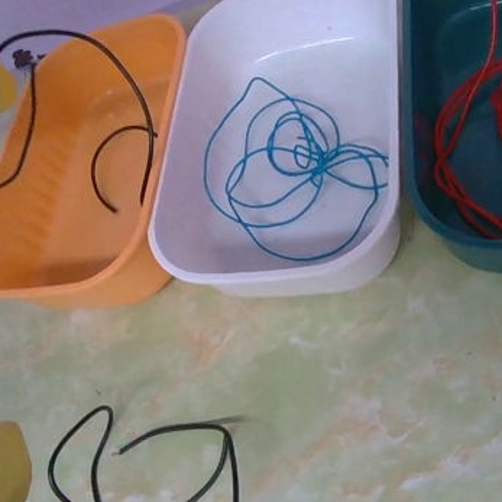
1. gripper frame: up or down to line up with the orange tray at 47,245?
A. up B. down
B.
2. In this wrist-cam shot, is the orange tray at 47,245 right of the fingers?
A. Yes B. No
B.
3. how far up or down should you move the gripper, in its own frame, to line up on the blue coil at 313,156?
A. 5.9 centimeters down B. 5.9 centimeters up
A.
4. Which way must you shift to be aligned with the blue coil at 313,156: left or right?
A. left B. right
B.
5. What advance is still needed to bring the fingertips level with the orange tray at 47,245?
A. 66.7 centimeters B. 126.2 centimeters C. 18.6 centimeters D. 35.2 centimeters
D.
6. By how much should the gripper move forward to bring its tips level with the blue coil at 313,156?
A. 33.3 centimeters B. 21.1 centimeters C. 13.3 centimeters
A.
